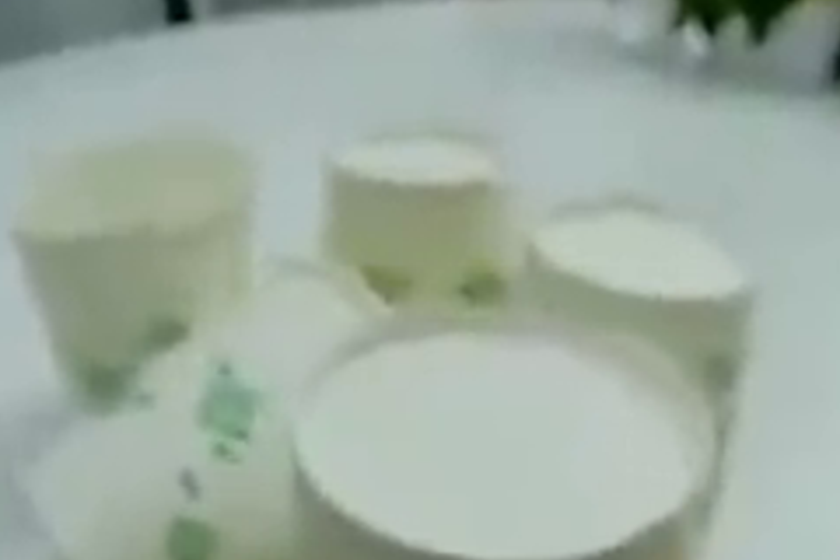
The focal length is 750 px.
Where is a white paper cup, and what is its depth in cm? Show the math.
Position in the image: (617, 264)
Opposite edges: (541, 226), (747, 345)
Size in pixels = √((747 − 541)² + (345 − 226)²) = 238 px
Physical size ≈ 5.2 cm
Distance from the camera = focal length × physical size / size in pixels = 750 × 5.2 / 238 = 16.4 cm
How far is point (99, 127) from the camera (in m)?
0.506
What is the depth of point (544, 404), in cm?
9.7
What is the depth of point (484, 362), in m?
0.105
